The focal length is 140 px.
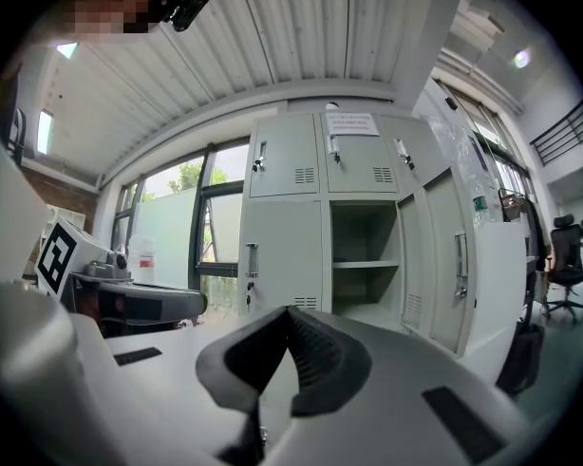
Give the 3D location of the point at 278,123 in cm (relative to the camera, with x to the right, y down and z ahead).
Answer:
(-5.7, -50.2, 56.7)

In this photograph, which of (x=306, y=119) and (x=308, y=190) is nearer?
(x=308, y=190)

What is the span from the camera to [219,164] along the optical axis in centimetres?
151.6

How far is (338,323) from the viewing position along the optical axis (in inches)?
2.97

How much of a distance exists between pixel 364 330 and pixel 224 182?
1.713m

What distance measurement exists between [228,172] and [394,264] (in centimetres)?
169.1

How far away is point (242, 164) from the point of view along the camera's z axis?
145.6 centimetres

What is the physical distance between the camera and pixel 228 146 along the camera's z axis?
151.2cm

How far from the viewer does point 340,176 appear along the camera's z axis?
0.480 metres

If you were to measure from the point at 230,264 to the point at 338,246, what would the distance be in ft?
3.265

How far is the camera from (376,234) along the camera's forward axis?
64.4cm

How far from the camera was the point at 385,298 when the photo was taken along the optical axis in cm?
51.3

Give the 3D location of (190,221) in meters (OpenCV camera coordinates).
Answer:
(-1.144, -0.134, 1.425)

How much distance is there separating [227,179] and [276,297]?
4.800 feet

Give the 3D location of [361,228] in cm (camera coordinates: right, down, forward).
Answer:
(41.8, -2.9, 81.1)

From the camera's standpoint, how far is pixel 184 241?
1400mm

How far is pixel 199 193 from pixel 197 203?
0.393ft

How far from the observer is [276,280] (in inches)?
16.96

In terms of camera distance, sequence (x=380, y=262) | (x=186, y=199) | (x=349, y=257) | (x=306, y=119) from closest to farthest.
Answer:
1. (x=380, y=262)
2. (x=306, y=119)
3. (x=349, y=257)
4. (x=186, y=199)

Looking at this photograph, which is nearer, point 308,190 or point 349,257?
point 308,190

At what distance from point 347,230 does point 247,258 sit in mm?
618

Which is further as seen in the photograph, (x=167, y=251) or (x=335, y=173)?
(x=167, y=251)

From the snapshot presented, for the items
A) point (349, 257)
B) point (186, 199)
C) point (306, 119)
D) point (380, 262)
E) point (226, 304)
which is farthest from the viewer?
point (186, 199)
